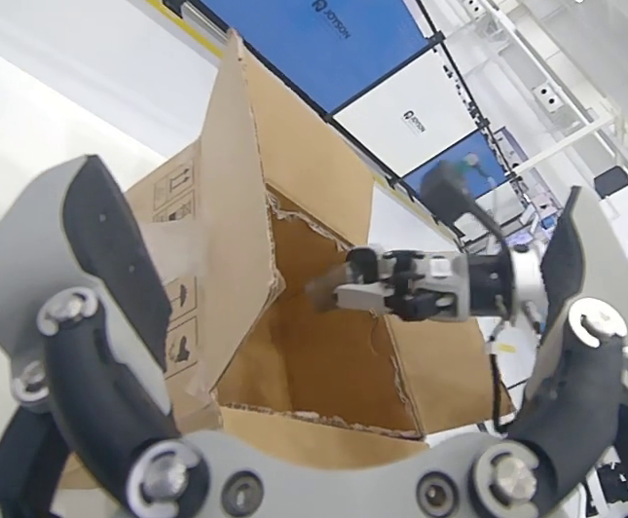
<question>How far away does the point at <173, 61> sit from the point where this was shot (m)? Answer in a sentence.</question>
<answer>It's roughly 2.07 meters from the lens.</answer>
<question>which is deeper the point at <139, 78> or the point at <414, 12>
Answer in a sentence.</question>
<answer>The point at <414, 12> sits farther back.</answer>
<question>Distance of the point at <414, 12> relative to the point at <540, 179> (m)? Tell me briefly.</question>
<answer>roughly 3.98 meters</answer>
<question>Between the point at <120, 157> and the point at <139, 78>, what's the distance (m)? Tell me briefly.</question>
<answer>Somewhere around 1.46 meters.</answer>
<question>Order the point at <315, 192> and the point at <540, 179> by distance to the camera: which is closest? Answer in a sentence.</question>
<answer>The point at <315, 192> is nearer.</answer>
<question>How far from the camera would you say the point at <120, 157> is (m)? Answer in a sentence.</question>
<answer>It's roughly 0.57 meters from the lens.</answer>
<question>For this image, determine the depth of the point at <605, 388>. Report lengths in m. Tell me briefly.</question>
<answer>Depth: 0.08 meters.</answer>
<question>Using depth, how far is the point at <605, 388> from the point at <315, 192> (m)? Tell me briefly.</question>
<answer>Estimated: 0.50 meters.</answer>
